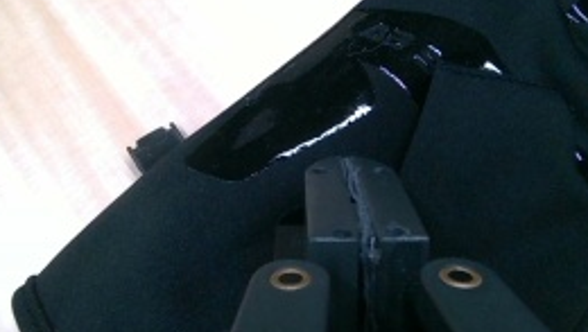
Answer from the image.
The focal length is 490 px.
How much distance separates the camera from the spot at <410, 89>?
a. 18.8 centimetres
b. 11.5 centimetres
b.

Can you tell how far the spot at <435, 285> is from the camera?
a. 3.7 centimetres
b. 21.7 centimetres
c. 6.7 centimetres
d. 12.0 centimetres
c.

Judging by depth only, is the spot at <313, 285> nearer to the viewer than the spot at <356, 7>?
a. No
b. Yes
b.

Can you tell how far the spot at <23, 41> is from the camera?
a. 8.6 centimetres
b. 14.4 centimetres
b.

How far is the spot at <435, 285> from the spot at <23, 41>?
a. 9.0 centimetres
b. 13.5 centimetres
b.

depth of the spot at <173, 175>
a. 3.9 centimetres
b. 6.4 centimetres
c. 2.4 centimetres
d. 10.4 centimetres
d.

